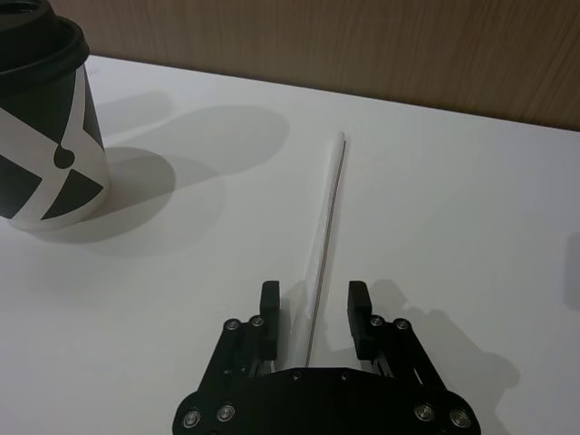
Give the pixel coordinates of the straw. Don't guess: give 'absent' if it isn't shown. Answer: 331,208
I'm trying to figure out if pixel 507,31 or pixel 86,176 is closer to the camera. Which? Answer: The closer one is pixel 86,176.
how far away is pixel 85,301 from the camera in this shot
Measure in inches. Answer: That's 7.0 inches.
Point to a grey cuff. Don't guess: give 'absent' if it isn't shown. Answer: absent
